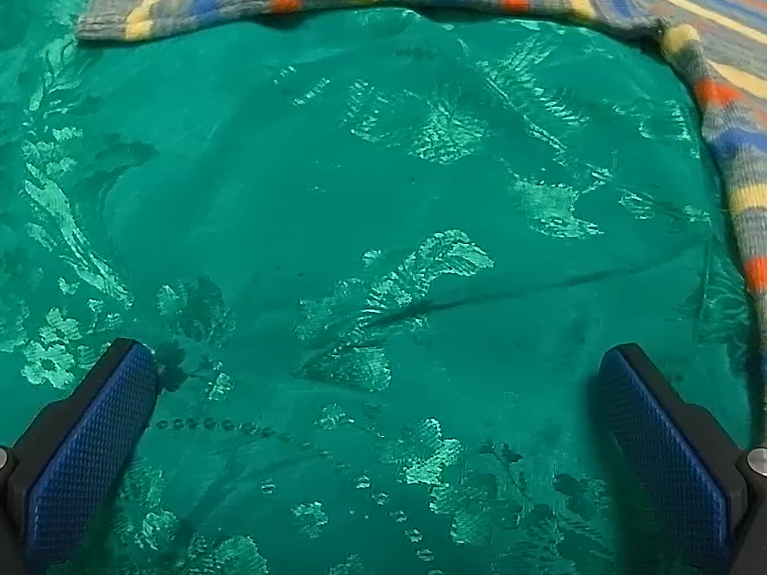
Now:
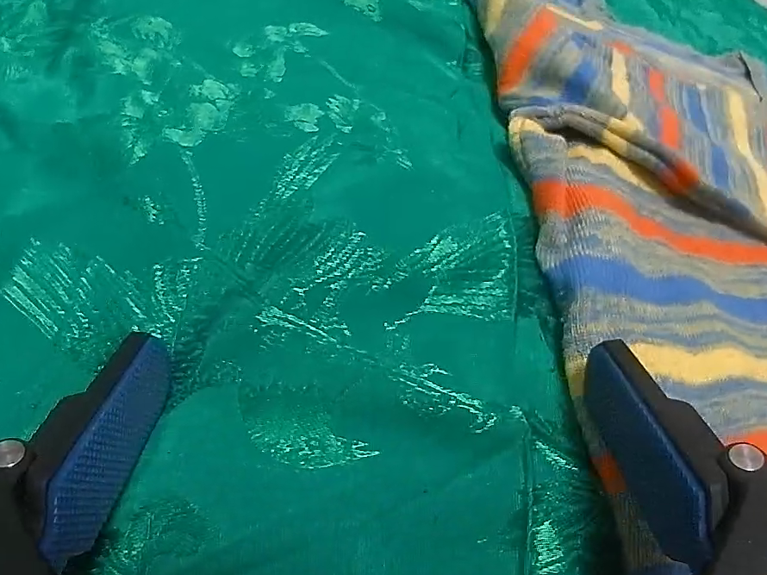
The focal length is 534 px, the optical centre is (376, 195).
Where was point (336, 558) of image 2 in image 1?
[557, 301]
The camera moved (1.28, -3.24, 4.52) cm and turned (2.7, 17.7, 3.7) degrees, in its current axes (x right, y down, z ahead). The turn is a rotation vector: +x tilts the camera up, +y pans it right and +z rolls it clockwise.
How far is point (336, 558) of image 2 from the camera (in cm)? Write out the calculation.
In image 1: (557, 301)
Lens distortion: too large to triangulate
Estimated depth ≈ 7.4 cm
